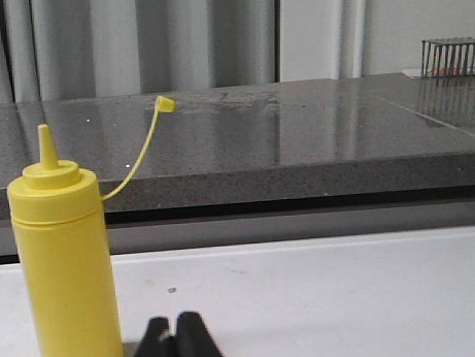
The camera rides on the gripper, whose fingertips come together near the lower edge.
Question: what is distance of the bottle @ (65, 276) to the camera
Use centimetres.
Answer: 34.4cm

Question: Tell me whether the bottle @ (65, 276) is left or right of the end effector.
Answer: left

